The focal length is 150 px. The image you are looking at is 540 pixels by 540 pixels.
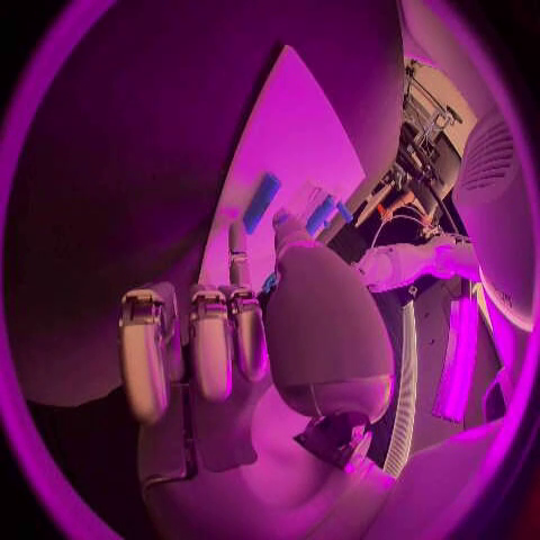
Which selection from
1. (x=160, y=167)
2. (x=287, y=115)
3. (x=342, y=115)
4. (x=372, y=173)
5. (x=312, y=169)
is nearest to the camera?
(x=160, y=167)

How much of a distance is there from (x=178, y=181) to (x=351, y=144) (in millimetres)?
221

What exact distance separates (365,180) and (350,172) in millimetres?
188

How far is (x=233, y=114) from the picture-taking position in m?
0.068

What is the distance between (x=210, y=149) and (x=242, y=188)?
0.043 m

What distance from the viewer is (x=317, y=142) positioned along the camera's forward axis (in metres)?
0.128

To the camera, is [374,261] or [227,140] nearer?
[227,140]

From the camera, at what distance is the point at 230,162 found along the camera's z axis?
92 mm

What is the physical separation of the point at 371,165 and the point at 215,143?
41.6 cm

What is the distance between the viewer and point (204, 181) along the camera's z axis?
91 mm

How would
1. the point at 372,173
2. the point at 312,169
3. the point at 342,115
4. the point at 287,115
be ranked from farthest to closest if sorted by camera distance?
1. the point at 372,173
2. the point at 312,169
3. the point at 342,115
4. the point at 287,115

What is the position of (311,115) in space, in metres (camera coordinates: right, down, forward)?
(0.036, -0.100, 0.095)

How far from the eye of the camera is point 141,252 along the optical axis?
0.093 meters

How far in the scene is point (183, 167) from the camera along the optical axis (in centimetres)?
7.4

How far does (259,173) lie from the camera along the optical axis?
116 mm

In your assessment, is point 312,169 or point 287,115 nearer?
point 287,115

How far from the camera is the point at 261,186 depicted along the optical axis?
12.1 cm

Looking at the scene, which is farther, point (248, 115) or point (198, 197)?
point (198, 197)

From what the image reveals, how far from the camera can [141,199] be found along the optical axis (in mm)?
68

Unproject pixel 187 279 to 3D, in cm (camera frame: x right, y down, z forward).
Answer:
(-9.3, 1.0, 16.3)

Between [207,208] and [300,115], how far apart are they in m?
0.094

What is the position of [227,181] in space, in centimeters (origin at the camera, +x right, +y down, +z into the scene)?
(-2.8, -5.2, 10.2)

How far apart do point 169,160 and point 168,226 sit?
0.044 meters
